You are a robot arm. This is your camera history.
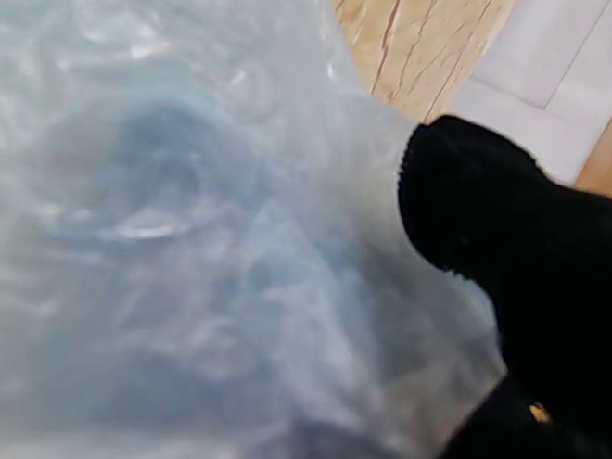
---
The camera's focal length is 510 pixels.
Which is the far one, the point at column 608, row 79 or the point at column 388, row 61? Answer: The point at column 608, row 79.
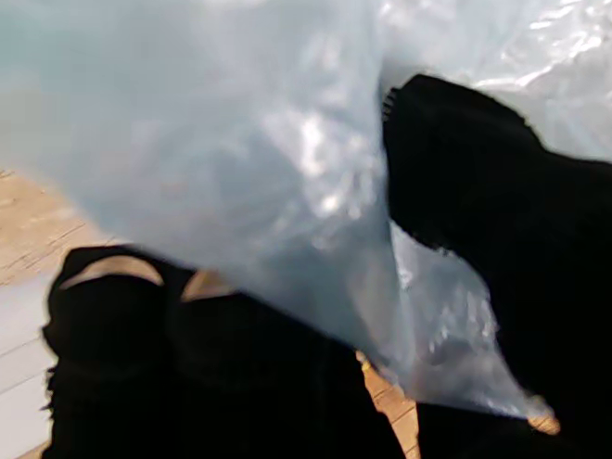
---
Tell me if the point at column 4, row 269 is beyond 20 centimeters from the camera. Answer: Yes.
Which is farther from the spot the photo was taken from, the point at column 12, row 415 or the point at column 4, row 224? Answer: The point at column 12, row 415.
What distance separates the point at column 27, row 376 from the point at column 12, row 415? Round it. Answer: Around 3 centimeters.
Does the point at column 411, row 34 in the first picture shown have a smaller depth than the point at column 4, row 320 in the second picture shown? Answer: Yes.
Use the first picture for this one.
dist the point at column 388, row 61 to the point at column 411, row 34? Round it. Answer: Around 2 centimeters.
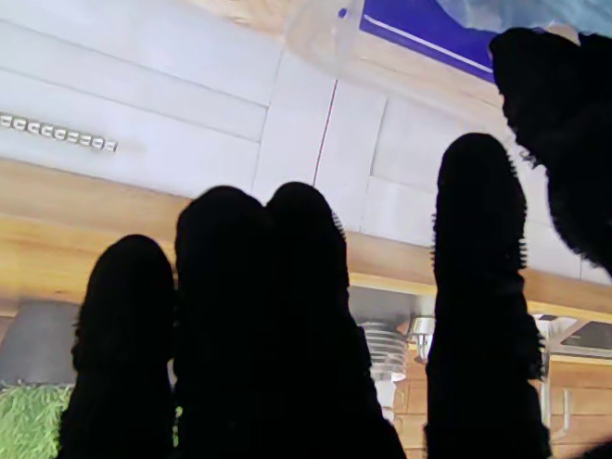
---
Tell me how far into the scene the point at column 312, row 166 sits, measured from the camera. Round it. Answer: Around 40 centimeters.
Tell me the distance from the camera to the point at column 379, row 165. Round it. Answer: Around 43 centimeters.
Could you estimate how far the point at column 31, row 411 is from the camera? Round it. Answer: Around 31 centimeters.
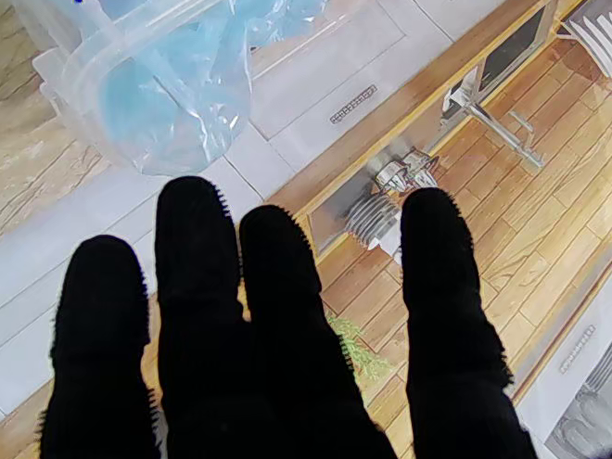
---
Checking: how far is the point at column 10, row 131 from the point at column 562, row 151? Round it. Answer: Around 67 centimeters.
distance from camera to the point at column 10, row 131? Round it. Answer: Around 32 centimeters.
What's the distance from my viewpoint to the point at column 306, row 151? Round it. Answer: Around 60 centimeters.
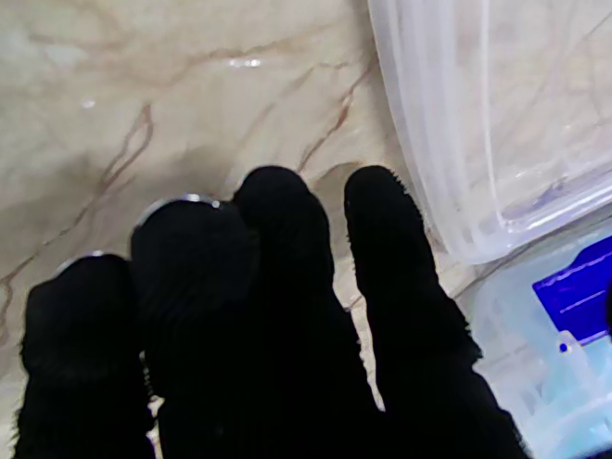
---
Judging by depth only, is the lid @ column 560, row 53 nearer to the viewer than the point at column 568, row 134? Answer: Yes.
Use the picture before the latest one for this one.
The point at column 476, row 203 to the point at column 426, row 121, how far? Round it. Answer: Around 13 centimeters.
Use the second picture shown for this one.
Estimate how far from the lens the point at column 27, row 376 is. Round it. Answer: Around 42 centimeters.
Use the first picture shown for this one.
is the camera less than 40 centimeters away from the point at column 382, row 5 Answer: Yes.
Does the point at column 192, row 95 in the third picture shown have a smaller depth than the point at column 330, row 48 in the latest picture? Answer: No.
